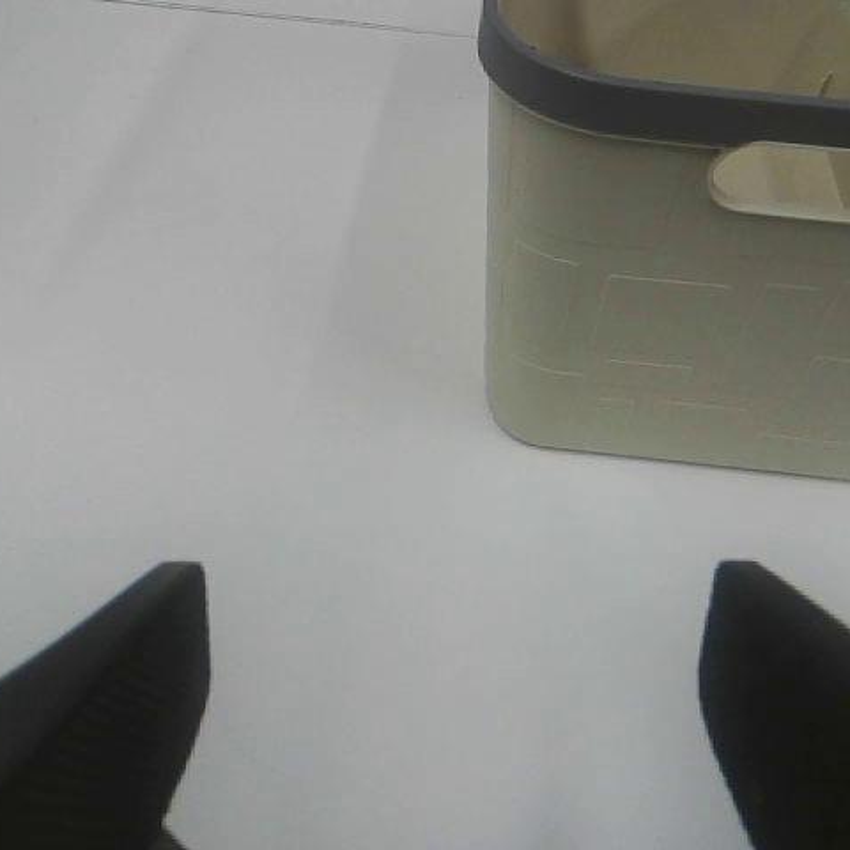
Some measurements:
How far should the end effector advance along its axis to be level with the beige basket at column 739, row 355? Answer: about 9 inches
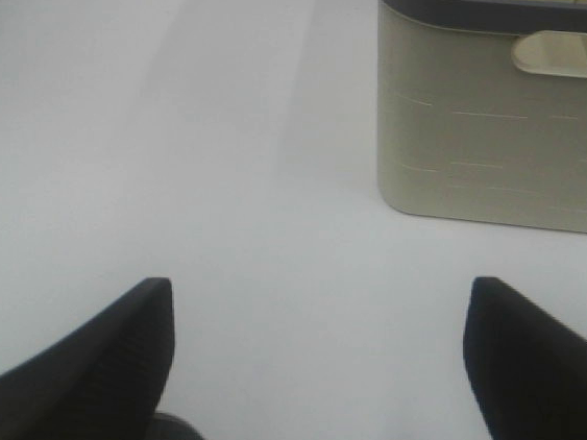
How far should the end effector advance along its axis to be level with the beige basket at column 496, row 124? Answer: about 8 inches
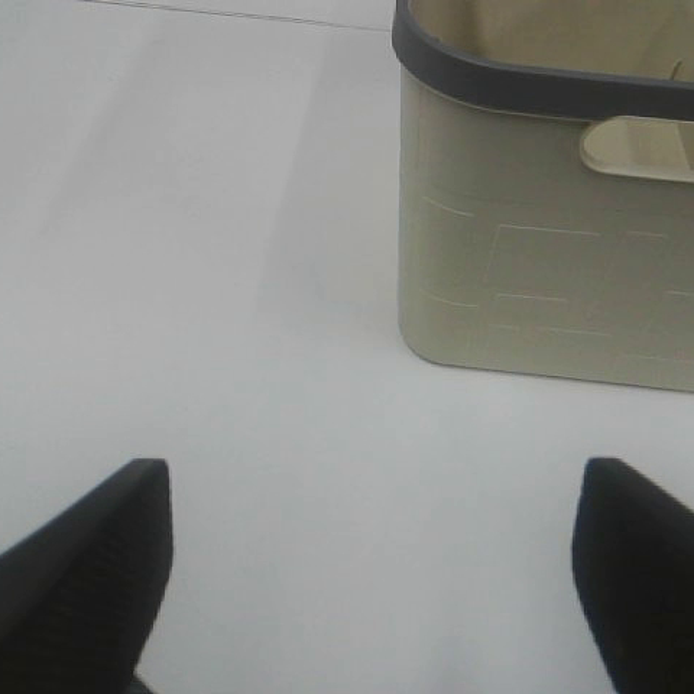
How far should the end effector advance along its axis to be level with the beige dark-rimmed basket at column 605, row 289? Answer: about 9 inches
